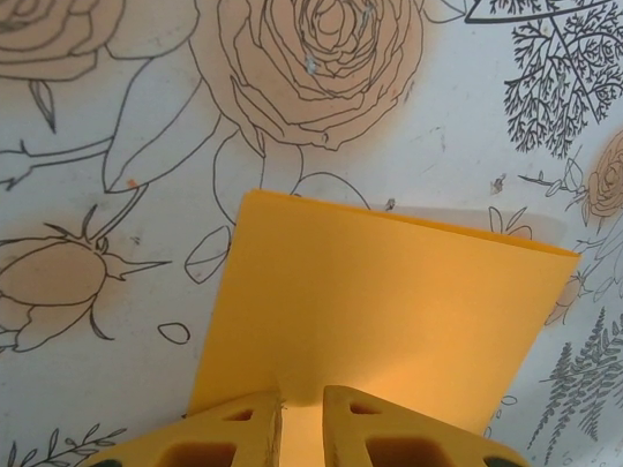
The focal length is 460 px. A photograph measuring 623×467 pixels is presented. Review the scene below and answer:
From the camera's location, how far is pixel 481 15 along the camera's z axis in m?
0.08

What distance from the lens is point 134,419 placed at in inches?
2.97

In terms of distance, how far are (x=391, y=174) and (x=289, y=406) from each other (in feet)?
0.17

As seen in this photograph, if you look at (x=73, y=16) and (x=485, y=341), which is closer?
(x=73, y=16)

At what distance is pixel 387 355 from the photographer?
0.10 m

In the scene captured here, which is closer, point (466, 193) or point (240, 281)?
point (240, 281)

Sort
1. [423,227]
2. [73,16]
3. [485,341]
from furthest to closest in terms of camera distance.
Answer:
[485,341], [423,227], [73,16]

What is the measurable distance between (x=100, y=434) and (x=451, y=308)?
80mm

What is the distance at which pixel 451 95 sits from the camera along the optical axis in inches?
3.41

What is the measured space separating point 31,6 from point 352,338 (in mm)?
77

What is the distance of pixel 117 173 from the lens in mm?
60

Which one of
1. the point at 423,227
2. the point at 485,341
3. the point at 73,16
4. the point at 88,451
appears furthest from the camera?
the point at 485,341

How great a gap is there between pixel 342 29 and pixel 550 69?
5.5cm

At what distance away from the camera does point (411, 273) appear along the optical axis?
0.10 m

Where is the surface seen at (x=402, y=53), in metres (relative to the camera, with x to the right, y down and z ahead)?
(0.015, -0.030, 0.077)

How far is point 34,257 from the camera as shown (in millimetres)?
58

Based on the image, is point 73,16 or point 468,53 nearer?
point 73,16

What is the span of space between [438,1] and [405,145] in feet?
0.08

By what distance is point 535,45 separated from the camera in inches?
3.69

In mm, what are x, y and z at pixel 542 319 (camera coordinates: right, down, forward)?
(70, 26, 139)

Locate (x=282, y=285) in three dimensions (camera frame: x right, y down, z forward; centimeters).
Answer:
(-0.5, 0.9, 8.1)

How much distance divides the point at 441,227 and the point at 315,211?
33mm

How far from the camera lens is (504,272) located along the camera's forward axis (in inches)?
4.62
